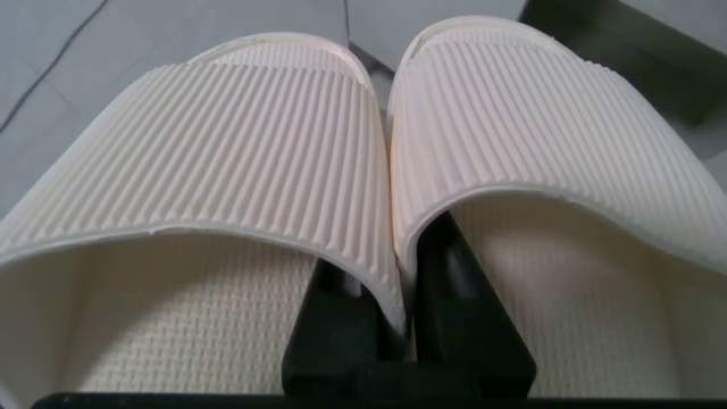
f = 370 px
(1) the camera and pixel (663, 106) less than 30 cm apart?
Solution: no
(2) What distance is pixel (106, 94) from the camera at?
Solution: 86.0 cm
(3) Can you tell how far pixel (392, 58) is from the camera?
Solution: 63.3 cm
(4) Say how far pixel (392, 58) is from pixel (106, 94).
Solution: 68.8 cm
